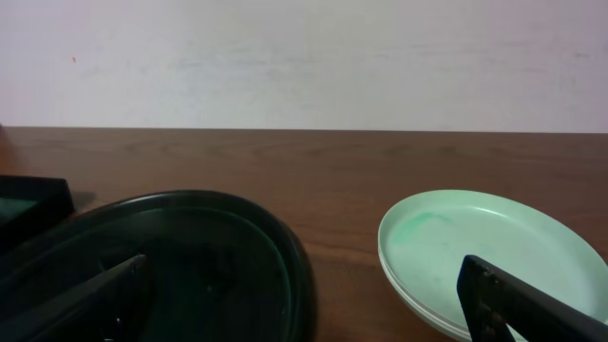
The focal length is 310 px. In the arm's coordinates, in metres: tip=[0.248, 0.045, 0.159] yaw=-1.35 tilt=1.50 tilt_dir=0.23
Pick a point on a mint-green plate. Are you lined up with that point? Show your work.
Mint-green plate: at (444, 224)
Going straight down, the gripper lands: below the picture
Offset right in the picture ~ 0.139 m
Offset up in the picture ~ 0.202 m
Picture right, in the arm's axes = (cos(yaw), sin(yaw)) = (cos(-1.35), sin(-1.35)) = (0.219, -0.976)
Picture up, in the arm's axes = (-sin(yaw), cos(yaw)) = (0.976, 0.219)
Move = offset right * picture right + offset up * picture up = 0.139 * (0.219, -0.976) + 0.202 * (0.976, 0.219) = (0.228, -0.091) m
Goal = tip + move = (0.248, 0.045) + (0.228, -0.091) = (0.476, -0.046) m
Length of the move = sqrt(0.228**2 + (-0.091)**2) = 0.245 m
Lined up (within 0.02 m)? 0.245 >= 0.02, so no
